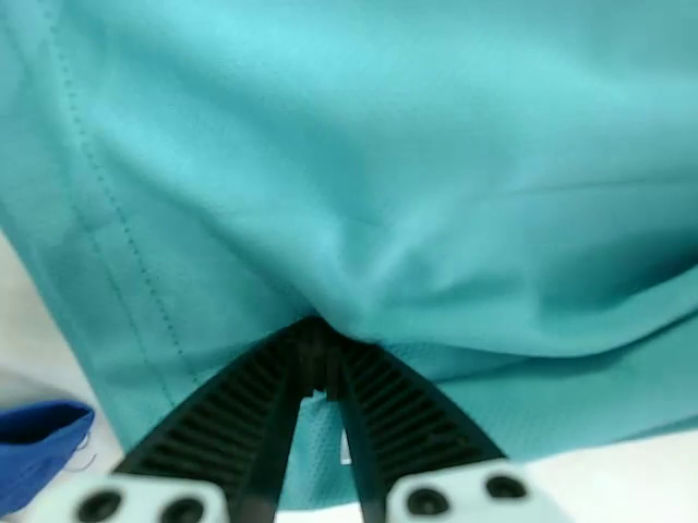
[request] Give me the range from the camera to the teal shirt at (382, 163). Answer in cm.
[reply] 10.8 centimeters.
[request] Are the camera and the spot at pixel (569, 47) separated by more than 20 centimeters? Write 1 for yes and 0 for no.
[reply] 0
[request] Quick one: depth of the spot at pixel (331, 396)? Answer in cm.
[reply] 11.3 centimeters.
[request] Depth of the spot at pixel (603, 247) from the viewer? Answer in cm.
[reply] 12.0 centimeters.
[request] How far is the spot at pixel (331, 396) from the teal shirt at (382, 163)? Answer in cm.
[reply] 5.4 centimeters.
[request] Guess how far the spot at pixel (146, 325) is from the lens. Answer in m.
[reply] 0.118 meters.
